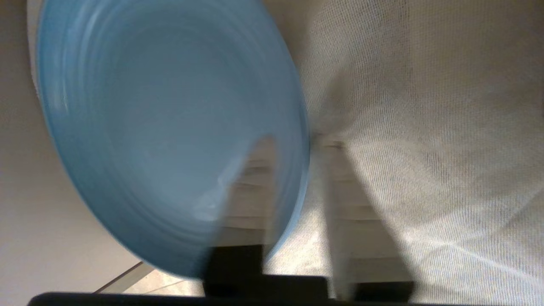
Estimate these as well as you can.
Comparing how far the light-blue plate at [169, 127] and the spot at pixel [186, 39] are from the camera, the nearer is the spot at pixel [186, 39].
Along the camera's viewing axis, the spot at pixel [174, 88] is 18.2 cm out.
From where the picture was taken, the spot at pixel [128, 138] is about 20.4 cm away.
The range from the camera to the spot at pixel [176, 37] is 16.6 cm.
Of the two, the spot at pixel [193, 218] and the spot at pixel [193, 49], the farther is the spot at pixel [193, 218].
